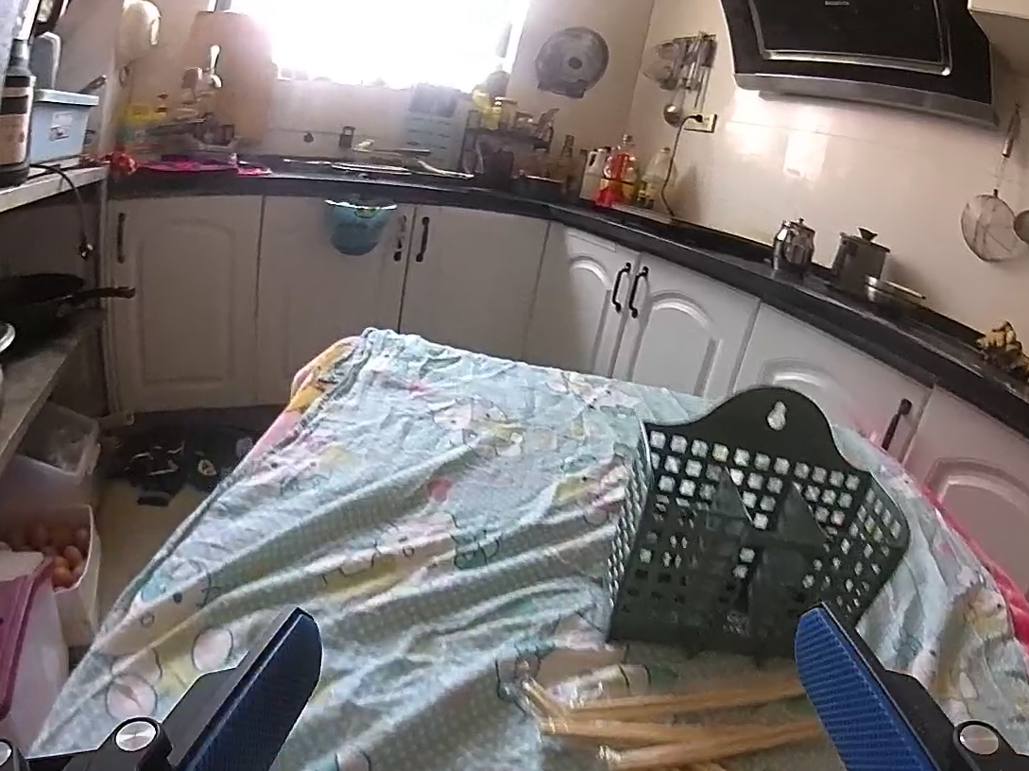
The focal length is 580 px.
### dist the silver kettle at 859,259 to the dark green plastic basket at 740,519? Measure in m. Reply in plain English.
The silver kettle at 859,259 and the dark green plastic basket at 740,519 are 1.225m apart.

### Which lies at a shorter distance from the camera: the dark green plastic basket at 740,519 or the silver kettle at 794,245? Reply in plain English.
Out of the dark green plastic basket at 740,519 and the silver kettle at 794,245, closest to the camera is the dark green plastic basket.

